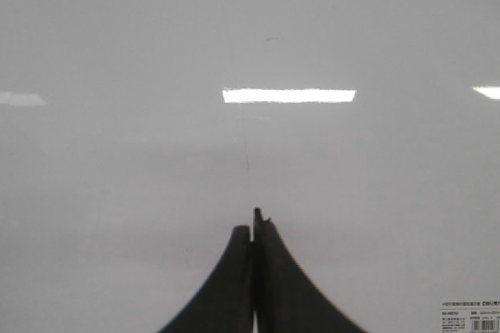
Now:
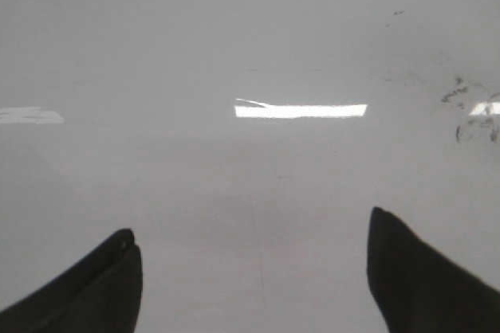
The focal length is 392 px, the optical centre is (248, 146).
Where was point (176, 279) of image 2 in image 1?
[145, 161]
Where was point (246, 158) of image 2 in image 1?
[227, 16]
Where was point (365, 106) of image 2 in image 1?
out of view
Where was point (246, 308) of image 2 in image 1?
[228, 194]
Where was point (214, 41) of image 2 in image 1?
out of view
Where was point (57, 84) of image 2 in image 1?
out of view
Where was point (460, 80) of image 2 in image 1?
out of view
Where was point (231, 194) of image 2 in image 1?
[210, 59]
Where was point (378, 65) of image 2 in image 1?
out of view
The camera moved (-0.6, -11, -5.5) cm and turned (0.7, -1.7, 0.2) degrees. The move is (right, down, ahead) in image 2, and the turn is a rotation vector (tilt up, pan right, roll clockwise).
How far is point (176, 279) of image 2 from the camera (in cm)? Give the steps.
Match in image 1: (145, 161)
Lens distortion: small
Without the rotation = (145, 161) rotated by (-0.7, 1.7, -0.2) degrees = (157, 166)
Parallax in y = 166 - 279 = -113 px
Pixels from centre = 166 - 146 = 20 px
Depth = (focal length * move down - pixels from centre * move ahead) / parallax = (392 * (-11) - 20 * (-5.5)) / (-113) = (-4312 - (-110)) / (-113) = -4202 / (-113) = 37.2 cm
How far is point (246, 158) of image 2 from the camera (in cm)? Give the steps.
Match in image 1: (227, 16)
Lens distortion: small
Without the rotation = (227, 16) rotated by (-0.7, 1.7, -0.2) degrees = (238, 21)
Parallax in y = 21 - 158 = -137 px
Pixels from centre = 21 - 146 = -125 px
Depth = (focal length * move down - pixels from centre * move ahead) / parallax = (392 * (-11) - (-125) * (-5.5)) / (-137) = (-4312 - 687.5) / (-137) = -4999.5 / (-137) = 36.5 cm
